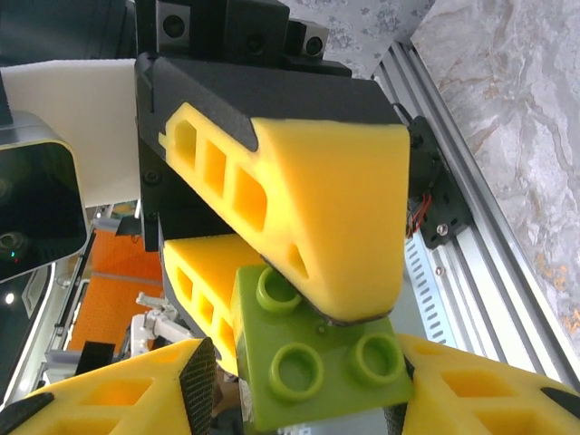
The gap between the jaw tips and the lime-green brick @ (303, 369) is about 3 cm.
